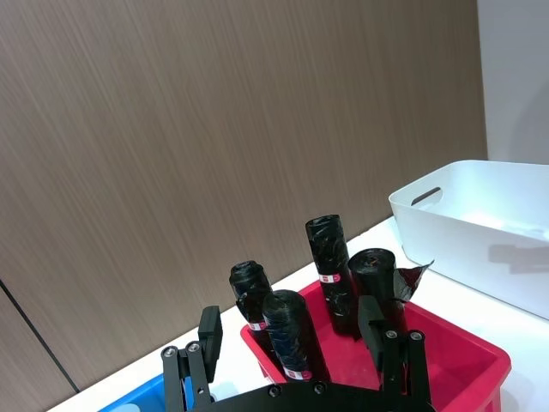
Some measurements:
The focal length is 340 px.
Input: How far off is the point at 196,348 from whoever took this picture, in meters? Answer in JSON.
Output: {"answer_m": 0.160}
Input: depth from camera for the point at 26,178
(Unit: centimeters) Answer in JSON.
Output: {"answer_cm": 43.7}
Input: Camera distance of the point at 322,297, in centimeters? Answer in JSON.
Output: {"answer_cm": 47.0}
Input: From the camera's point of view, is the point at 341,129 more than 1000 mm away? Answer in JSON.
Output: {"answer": false}
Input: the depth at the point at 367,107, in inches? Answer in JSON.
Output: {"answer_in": 26.0}
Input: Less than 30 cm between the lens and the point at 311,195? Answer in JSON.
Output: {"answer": false}
